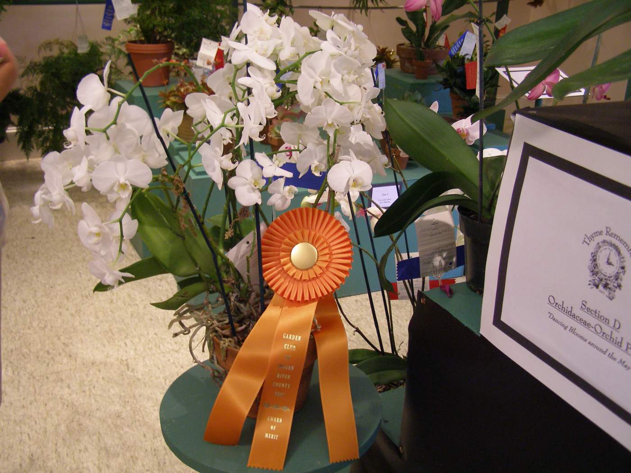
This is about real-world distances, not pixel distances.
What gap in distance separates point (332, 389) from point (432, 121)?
1.43 ft

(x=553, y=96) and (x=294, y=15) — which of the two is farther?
(x=294, y=15)

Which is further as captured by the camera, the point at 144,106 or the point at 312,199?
the point at 144,106

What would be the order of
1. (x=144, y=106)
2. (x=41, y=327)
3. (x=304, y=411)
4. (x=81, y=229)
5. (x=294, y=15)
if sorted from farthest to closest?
1. (x=294, y=15)
2. (x=144, y=106)
3. (x=41, y=327)
4. (x=304, y=411)
5. (x=81, y=229)

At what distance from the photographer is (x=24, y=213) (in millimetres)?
3238

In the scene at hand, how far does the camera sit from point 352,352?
1171mm

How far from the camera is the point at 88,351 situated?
85.7 inches

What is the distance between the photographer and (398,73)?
3082 mm

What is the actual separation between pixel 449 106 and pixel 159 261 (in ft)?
7.99

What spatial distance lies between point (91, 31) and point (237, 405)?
3.79 m

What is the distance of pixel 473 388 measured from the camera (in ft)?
2.48

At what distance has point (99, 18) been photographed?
388cm

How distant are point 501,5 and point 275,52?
290cm

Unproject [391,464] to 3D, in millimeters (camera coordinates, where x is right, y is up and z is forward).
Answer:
(134, -401, 1003)

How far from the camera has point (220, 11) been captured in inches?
125

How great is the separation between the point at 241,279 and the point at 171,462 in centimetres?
110

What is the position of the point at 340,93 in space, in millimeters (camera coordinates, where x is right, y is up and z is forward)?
(32, 181, 719)

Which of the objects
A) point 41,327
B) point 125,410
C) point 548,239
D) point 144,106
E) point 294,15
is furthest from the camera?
point 294,15

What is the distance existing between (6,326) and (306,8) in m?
2.77

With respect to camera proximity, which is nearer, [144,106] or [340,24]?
[340,24]

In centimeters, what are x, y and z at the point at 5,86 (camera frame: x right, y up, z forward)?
(-62, 30, 114)

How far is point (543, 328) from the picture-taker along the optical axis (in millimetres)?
604

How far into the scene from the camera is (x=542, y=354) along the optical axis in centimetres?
61
